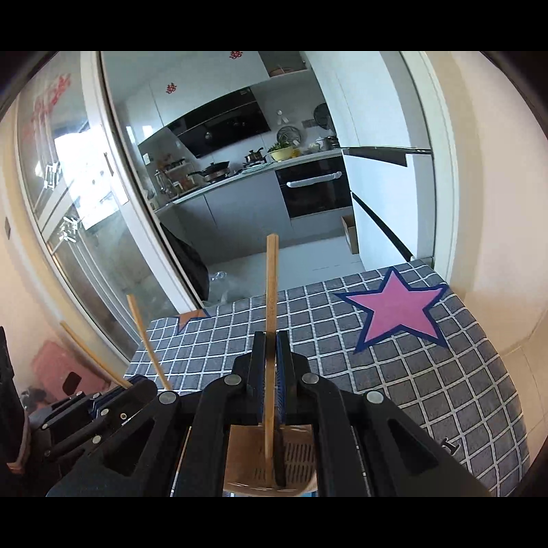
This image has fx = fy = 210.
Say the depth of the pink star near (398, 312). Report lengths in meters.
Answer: 0.33 m
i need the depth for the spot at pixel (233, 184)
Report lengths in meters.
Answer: 1.69 m
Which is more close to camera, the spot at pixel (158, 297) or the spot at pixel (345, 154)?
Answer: the spot at pixel (158, 297)
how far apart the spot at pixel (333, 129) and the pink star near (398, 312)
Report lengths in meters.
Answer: 2.13 m
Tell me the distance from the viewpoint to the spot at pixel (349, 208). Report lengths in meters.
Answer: 1.72 m
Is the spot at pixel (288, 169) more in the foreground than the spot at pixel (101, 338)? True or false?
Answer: false
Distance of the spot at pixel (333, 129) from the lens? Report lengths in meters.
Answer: 1.73 m
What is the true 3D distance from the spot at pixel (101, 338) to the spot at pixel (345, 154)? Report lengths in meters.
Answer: 1.62 m
